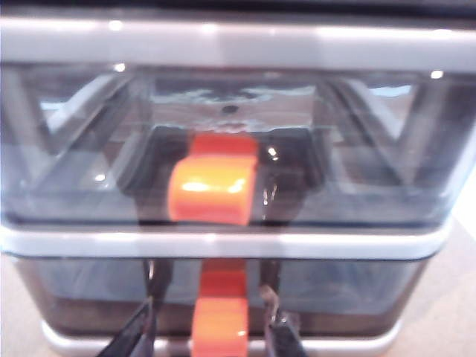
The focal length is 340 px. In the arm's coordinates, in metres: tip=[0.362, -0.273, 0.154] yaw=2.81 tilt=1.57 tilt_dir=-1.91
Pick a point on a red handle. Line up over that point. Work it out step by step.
Red handle: at (220, 328)
Going straight down, the gripper lands at: (211, 314)
Error right in the image ≈ 0.002 m
Error up in the image ≈ -0.003 m
Image right, in the arm's axes = (cos(yaw), sin(yaw)) = (cos(2.81), sin(2.81)) = (-0.946, 0.326)
Image up, in the arm's axes = (-sin(yaw), cos(yaw)) = (-0.326, -0.946)
Move = error right × image right + error up × image up = 0.002 × (-0.946, 0.326) + (-0.003) × (-0.326, -0.946) = (-0.001, 0.003) m
Goal = tip + move = (0.362, -0.273) + (-0.001, 0.003) = (0.361, -0.270) m
Distance to move = √((-0.001)² + 0.003²) = 0.003 m
Lined up to begin with (within 0.02 m)? 0.003 < 0.02, so yes
